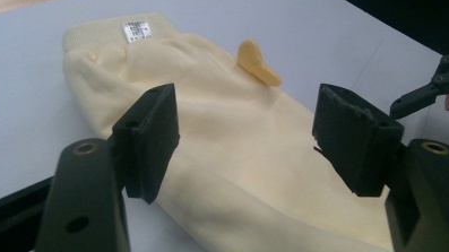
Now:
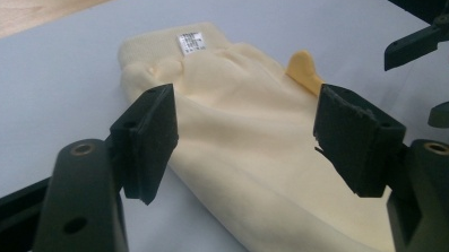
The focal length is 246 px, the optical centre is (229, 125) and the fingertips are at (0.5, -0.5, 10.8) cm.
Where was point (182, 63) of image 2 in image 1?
[126, 51]
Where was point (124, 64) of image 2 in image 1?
[66, 51]
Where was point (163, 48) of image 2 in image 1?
[107, 35]
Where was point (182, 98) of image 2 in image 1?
[127, 85]
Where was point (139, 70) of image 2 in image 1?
[79, 56]
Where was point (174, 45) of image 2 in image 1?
[119, 33]
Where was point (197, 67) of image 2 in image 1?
[141, 54]
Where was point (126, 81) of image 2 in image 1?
[67, 68]
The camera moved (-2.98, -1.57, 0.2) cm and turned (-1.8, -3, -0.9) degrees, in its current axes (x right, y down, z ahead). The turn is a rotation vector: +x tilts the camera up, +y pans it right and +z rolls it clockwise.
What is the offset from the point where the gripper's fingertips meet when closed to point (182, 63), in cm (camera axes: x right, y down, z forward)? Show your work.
Same point in image 1: (126, 51)
Lens distortion: small
With the camera's turn undone = (126, 51) rotated by (1.8, 3, 0.9) degrees = (141, 43)
Parallax in x = 141 − 182 = -41 px
Pixels from centre = 141 − 229 = -88 px
Depth = (focal length × move right − pixels from centre × move ahead) ÷ parallax = (246 × (-2.98) − (-88) × 0.2) ÷ (-41) = (-733.08 − (-17.6)) ÷ (-41) = -715.48 ÷ (-41) = 17.5 cm
Right of the camera = (x − centre x) × depth ÷ focal length = (182 − 229) × 17.5 ÷ 246 = -3.3 cm
Down from the camera = (y − centre y) × depth ÷ focal length = (63 − 125) × 17.5 ÷ 246 = -4.4 cm
From the fingertips = (right, down, depth) − fingertips = (-3.3, -4.4, 17.5) − (0.5, -0.5, 10.8) = (-3.8, -3.9, 6.7) cm
If I closed now, would that point be between the fingertips? no
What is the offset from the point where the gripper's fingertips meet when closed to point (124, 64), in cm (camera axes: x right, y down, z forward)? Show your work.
Same point in image 1: (66, 51)
Lens distortion: small
With the camera's turn undone = (66, 51) rotated by (1.8, 3, 0.9) degrees = (84, 43)
Parallax in x = 84 − 124 = -40 px
Pixels from centre = 84 − 229 = -145 px
Depth = (focal length × move right − pixels from centre × move ahead) ÷ parallax = (246 × (-2.98) − (-145) × 0.2) ÷ (-40) = (-733.08 − (-29)) ÷ (-40) = -704.08 ÷ (-40) = 17.6 cm
Right of the camera = (x − centre x) × depth ÷ focal length = (124 − 229) × 17.6 ÷ 246 = -7.5 cm
Down from the camera = (y − centre y) × depth ÷ focal length = (64 − 125) × 17.6 ÷ 246 = -4.4 cm
From the fingertips = (right, down, depth) − fingertips = (-7.5, -4.4, 17.6) − (0.5, -0.5, 10.8) = (-8.0, -3.9, 6.8) cm
If I closed now, would that point be between the fingertips? no
